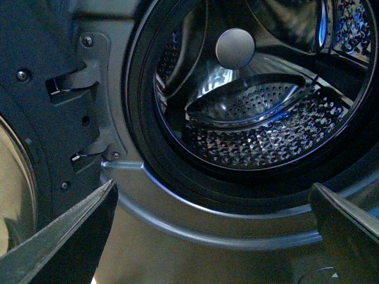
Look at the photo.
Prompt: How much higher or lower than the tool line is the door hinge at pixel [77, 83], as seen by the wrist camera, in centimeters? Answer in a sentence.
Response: Move 0.2 cm up.

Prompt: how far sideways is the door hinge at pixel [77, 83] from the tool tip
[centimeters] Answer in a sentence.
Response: My estimate is 12.5 cm left.

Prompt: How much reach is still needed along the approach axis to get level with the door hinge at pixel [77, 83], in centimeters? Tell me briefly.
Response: Something like 16.2 cm.

